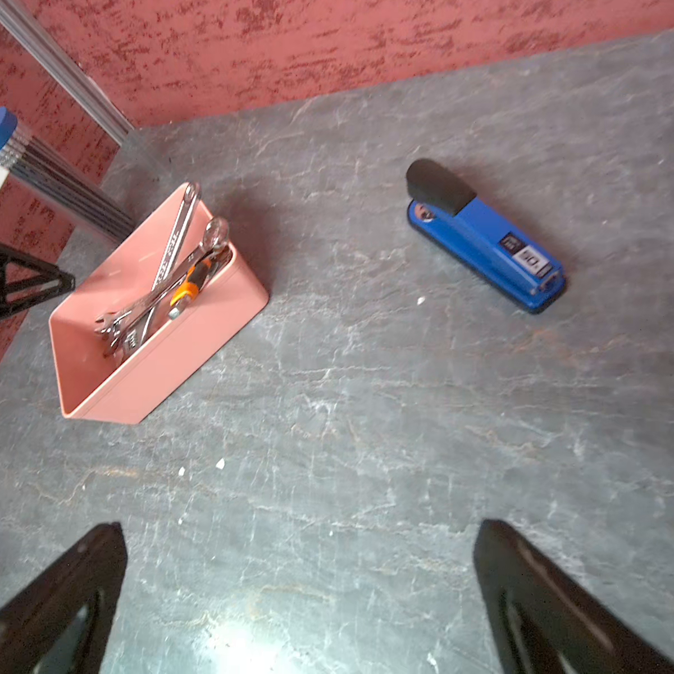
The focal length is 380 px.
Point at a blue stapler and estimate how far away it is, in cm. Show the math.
Location: (452, 216)
Endpoints: (406, 177), (556, 298)
Size in the image = sqrt((556 - 406)^2 + (298 - 177)^2) = 193 px
Real size: about 15.1 cm
Distance = focal length * real size / size in the image = 380 * 15.1 / 193 = 29.7 cm
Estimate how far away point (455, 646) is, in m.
0.243
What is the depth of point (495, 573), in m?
0.088
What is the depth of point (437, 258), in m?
0.355
